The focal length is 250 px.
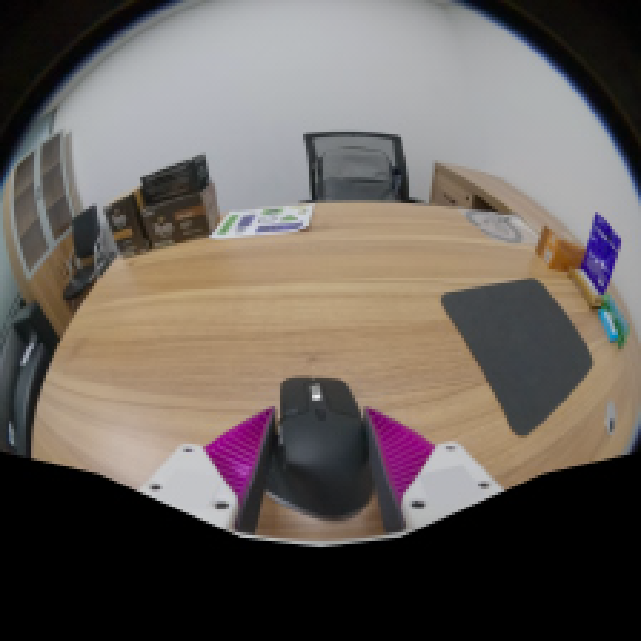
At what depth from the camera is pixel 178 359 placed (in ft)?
0.813

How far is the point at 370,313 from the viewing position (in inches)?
11.17

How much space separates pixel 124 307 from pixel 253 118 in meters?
1.453

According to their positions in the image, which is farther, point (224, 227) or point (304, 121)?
point (304, 121)

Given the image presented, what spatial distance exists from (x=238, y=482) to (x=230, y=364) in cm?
17.5

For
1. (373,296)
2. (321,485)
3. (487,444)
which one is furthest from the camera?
(373,296)

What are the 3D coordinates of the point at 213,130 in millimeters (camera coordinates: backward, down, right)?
(-1127, -1206, -686)

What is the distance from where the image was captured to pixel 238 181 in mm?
1433

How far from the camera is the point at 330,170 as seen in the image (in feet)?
2.632

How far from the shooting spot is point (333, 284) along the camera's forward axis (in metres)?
0.322

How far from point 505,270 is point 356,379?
0.341 m

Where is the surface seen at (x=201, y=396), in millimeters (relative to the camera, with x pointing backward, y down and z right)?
(-216, 75, -116)

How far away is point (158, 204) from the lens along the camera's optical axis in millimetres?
379

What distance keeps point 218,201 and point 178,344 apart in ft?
5.296

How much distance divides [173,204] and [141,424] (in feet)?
1.298

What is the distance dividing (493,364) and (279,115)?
1.625 metres

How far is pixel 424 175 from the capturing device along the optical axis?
140.5 centimetres

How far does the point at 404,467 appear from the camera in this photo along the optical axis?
89 millimetres

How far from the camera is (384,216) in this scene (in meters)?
0.476

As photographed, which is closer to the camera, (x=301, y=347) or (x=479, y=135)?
(x=301, y=347)

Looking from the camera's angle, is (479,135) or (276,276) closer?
(276,276)

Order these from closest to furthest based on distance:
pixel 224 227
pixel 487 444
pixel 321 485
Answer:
1. pixel 321 485
2. pixel 487 444
3. pixel 224 227

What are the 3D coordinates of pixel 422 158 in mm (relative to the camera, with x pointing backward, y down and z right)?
(-1315, -1072, 675)
